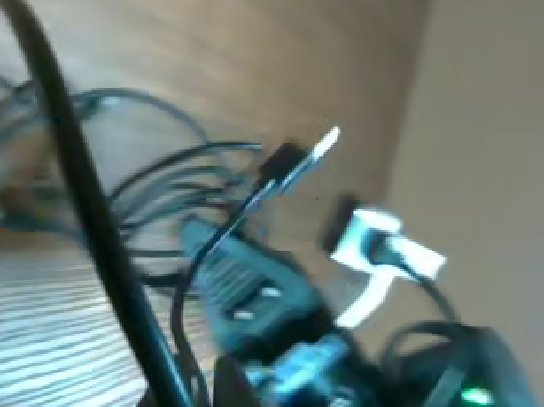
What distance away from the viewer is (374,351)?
93.9 cm

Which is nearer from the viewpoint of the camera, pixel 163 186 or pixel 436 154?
pixel 163 186

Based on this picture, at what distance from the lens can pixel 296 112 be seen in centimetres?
59.6

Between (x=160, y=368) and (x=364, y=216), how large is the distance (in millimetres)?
287

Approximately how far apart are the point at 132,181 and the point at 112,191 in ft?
0.061

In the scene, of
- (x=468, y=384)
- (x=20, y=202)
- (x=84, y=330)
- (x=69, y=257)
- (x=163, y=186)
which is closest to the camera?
(x=20, y=202)

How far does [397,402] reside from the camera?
35.7 cm

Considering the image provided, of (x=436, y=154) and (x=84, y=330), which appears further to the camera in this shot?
(x=436, y=154)

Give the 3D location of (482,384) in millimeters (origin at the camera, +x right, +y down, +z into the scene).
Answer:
(115, 100, 335)

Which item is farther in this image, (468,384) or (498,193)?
(498,193)

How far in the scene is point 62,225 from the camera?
351mm

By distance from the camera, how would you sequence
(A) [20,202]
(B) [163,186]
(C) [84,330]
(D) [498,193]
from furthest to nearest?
1. (D) [498,193]
2. (B) [163,186]
3. (C) [84,330]
4. (A) [20,202]

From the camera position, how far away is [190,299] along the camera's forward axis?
1.644ft

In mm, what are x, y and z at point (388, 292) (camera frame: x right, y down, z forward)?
(179, 140, 934)

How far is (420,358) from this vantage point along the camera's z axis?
360 mm

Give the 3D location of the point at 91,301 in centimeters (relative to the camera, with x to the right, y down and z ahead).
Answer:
(-12.6, 6.8, 39.0)

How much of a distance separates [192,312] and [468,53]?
2.069 feet

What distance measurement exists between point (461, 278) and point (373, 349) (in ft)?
0.583

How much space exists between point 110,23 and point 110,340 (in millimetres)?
228

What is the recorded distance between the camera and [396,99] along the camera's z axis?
87.4 cm

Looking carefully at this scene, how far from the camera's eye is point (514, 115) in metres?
0.866

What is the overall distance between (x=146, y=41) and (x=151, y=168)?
92 mm

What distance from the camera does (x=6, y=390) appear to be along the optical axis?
342 mm
